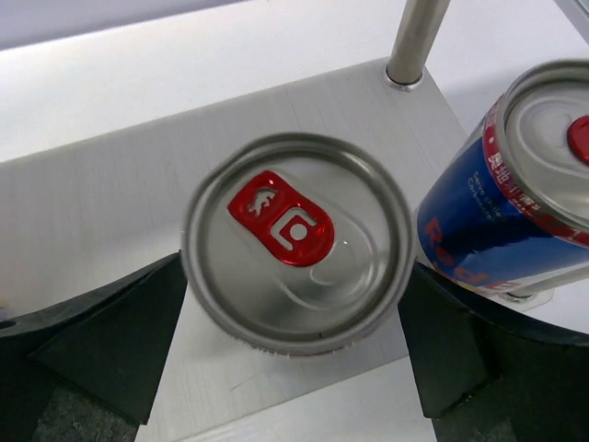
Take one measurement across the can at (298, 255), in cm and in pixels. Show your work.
Actual size: about 6.7 cm
Edge pixels: (298, 133), (298, 354)
Size in the image = 354 - 133 = 221 px
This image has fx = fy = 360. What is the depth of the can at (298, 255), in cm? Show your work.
Depth = focal length * actual size / size in the image = 360 * 6.7 / 221 = 10.9 cm
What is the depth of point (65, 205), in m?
0.225
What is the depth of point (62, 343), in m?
0.075
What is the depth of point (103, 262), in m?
0.213
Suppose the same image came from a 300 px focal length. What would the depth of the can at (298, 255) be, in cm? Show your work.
Depth = focal length * actual size / size in the image = 300 * 6.7 / 221 = 9.1 cm
